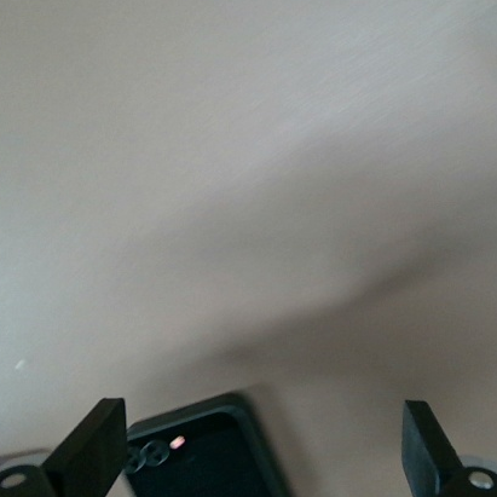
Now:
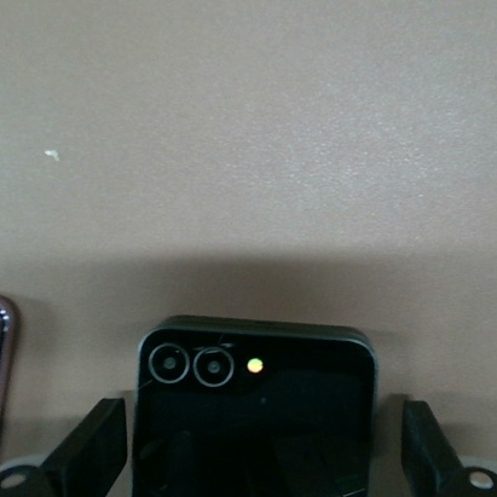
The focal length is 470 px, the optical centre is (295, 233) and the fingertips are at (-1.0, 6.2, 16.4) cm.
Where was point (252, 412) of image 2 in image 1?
[187, 468]
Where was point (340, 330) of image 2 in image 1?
[219, 400]
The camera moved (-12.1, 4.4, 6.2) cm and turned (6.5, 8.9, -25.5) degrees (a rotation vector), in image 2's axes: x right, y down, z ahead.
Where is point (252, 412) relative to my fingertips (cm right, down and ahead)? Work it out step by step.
Match in image 1: (187, 468)
Lens distortion: small
Without the rotation = (187, 468) rotated by (-6.5, -8.9, 25.5) degrees = (-19, 459)
Shift in x = -19 - 252 = -271 px
Pixels from centre = -19 - 295 = -314 px
Depth = (focal length · move right - pixels from centre · move ahead) / shift = (470 · (-12.1) - (-314) · 6.2) / (-271) = (-5687 - (-1946.8)) / (-271) = -3740.2 / (-271) = 13.8 cm
Right of the camera = (x - centre x) · depth / focal length = (252 - 295) · 13.8 / 470 = -1.3 cm
Down from the camera = (y - centre y) · depth / focal length = (412 - 233) · 13.8 / 470 = 5.3 cm
Offset = (right, down, depth) - fingertips = (-1.3, 5.3, 13.8) - (-1.0, 6.2, 16.4) = (-0.3, -0.9, -2.6) cm
Would the fingertips close on that exact spot? maybe
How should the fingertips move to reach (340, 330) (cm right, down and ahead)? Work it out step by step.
Match in image 1: (219, 400)
Lens distortion: small
Without the rotation = (219, 400) rotated by (-6.5, -8.9, 25.5) degrees = (54, 400)
Shift in x = 54 - 340 = -286 px
Pixels from centre = 54 - 295 = -241 px
Depth = (focal length · move right - pixels from centre · move ahead) / shift = (470 · (-12.1) - (-241) · 6.2) / (-286) = (-5687 - (-1494.2)) / (-286) = -4192.8 / (-286) = 14.7 cm
Right of the camera = (x - centre x) · depth / focal length = (340 - 295) · 14.7 / 470 = 1.4 cm
Down from the camera = (y - centre y) · depth / focal length = (330 - 233) · 14.7 / 470 = 3.0 cm
Offset = (right, down, depth) - fingertips = (1.4, 3.0, 14.7) - (-1.0, 6.2, 16.4) = (2.4, -3.2, -1.7) cm
Would the fingertips close on that exact spot? no
